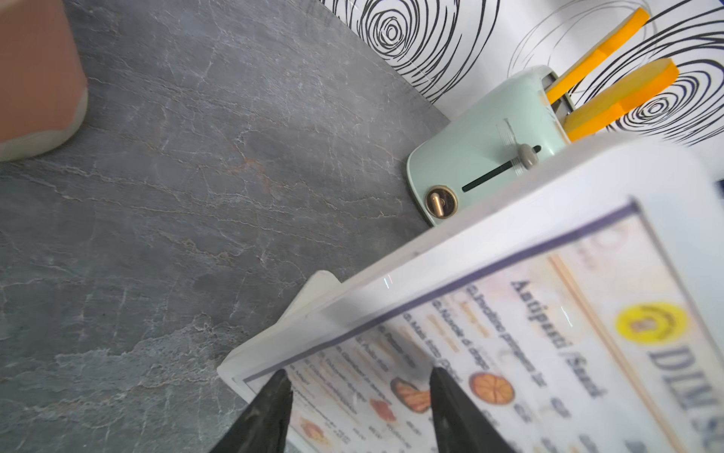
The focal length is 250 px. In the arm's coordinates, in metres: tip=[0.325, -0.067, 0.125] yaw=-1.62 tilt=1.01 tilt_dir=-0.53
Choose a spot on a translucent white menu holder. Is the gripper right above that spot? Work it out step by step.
Translucent white menu holder: pixel (345, 338)
Spot straight below the gripper: (336, 368)
Error right in the image ≈ -0.006 m (measured in the arm's xy plane; from this camera angle, the point appears right of the landing spot)
Error up in the image ≈ 0.011 m
Image right, in the arm's axes = (cos(yaw), sin(yaw)) = (cos(-1.62), sin(-1.62)) = (-0.049, -0.999)
Image up, in the arm's axes = (-sin(yaw), cos(yaw)) = (0.999, -0.049)
Move = error right × image right + error up × image up = -0.006 × (-0.049, -0.999) + 0.011 × (0.999, -0.049) = (0.011, 0.005) m
New position = tip + move = (0.325, -0.067) + (0.011, 0.005) = (0.336, -0.062) m
Distance to move = √(0.011² + 0.005²) = 0.012 m
Lined up (within 0.02 m)? 0.012 < 0.02, so yes
